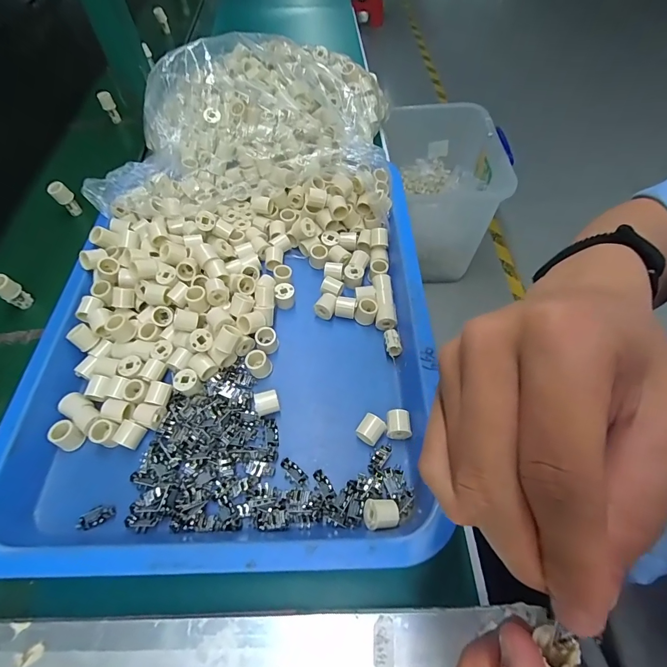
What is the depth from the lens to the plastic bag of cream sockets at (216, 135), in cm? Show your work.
Edges: (84, 180), (374, 137)
Real size across the line of sight ≈ 36.9 cm
Size in the image = sqrt((374 - 84)^2 + (180 - 137)^2) = 293 px
Focal length ≈ 380 px
Depth = focal length * real size / size in the image = 380 * 36.9 / 293 = 47.9 cm
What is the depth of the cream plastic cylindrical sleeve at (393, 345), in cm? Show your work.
Edges: (389, 329), (396, 358)
Real size across the line of sight ≈ 2.7 cm
Size in the image = sqrt((396 - 389)^2 + (358 - 329)^2) = 30 px
Depth = focal length * real size / size in the image = 380 * 2.7 / 30 = 34.2 cm
